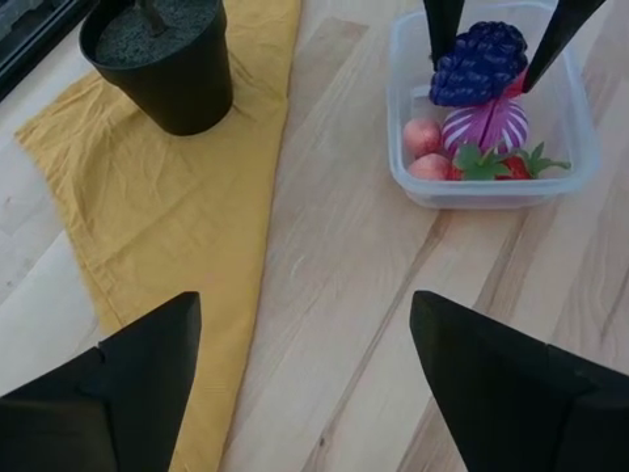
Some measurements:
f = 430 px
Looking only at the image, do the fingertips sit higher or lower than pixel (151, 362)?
In the image, the fingertips appear higher than pixel (151, 362).
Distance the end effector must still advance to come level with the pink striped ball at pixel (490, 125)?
Still 20.0 centimeters.
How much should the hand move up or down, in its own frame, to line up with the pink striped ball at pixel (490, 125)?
It's 3.1 centimeters up.
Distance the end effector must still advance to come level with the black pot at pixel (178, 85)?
Still 25.6 centimeters.
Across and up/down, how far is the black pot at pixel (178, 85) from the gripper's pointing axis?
Move the gripper 8.3 centimeters left and 5.6 centimeters up.
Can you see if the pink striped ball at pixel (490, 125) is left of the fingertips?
No.
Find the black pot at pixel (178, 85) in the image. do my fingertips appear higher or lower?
In the image, the fingertips appear lower than the black pot at pixel (178, 85).
